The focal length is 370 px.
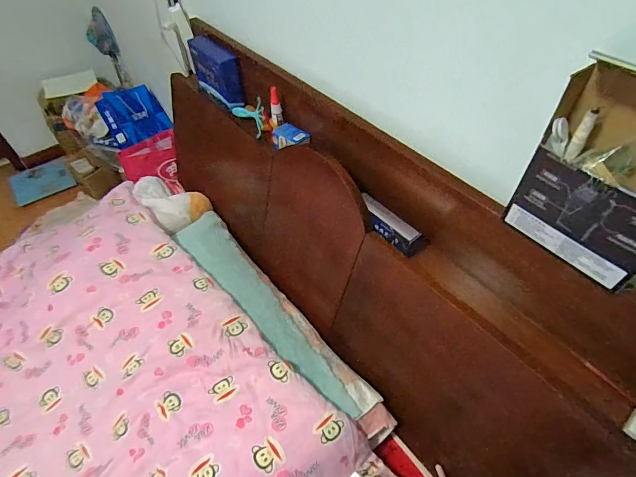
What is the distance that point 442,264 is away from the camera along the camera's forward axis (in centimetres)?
67.3

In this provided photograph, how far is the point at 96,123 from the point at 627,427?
2.11 m

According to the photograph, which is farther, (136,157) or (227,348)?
(136,157)

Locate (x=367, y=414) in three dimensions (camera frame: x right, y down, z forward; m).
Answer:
(0.099, 0.351, 0.748)

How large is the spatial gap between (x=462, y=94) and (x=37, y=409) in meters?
1.05

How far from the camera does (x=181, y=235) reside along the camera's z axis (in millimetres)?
1009

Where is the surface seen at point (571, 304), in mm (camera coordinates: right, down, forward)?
(372, 97, 550)

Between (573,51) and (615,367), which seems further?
(615,367)

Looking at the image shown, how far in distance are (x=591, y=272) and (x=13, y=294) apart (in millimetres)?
1270

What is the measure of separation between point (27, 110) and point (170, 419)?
2.16 metres

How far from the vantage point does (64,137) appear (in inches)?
74.89

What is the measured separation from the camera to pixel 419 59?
0.62m

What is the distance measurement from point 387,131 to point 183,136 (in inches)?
31.40

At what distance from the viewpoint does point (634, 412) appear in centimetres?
51.1

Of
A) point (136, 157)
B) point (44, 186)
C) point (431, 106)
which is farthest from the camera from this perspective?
point (44, 186)

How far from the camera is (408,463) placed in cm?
79.2

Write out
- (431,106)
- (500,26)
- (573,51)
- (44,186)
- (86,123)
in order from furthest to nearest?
(44,186) → (86,123) → (431,106) → (500,26) → (573,51)

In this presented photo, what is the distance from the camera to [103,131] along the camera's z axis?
1808 mm

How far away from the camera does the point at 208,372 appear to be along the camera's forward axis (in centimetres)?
75.5

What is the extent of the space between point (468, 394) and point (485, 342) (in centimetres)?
13.5

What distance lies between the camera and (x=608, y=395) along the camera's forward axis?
0.54 metres

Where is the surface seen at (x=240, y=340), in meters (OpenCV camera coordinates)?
(-0.163, 0.213, 0.783)

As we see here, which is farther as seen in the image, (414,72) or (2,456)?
(2,456)
